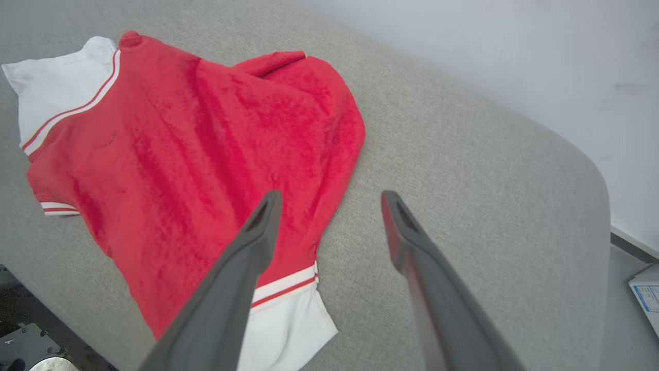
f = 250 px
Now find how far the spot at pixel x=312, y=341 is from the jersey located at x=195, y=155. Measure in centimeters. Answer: 21.5 centimeters
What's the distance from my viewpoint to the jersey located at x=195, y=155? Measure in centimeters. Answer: 26.0 centimeters
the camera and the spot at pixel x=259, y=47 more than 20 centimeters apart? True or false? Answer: True
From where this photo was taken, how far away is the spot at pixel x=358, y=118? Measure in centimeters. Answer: 27.3 centimeters
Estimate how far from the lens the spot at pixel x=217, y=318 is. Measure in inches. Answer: 2.4 inches
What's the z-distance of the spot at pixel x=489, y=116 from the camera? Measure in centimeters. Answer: 36.0 centimeters
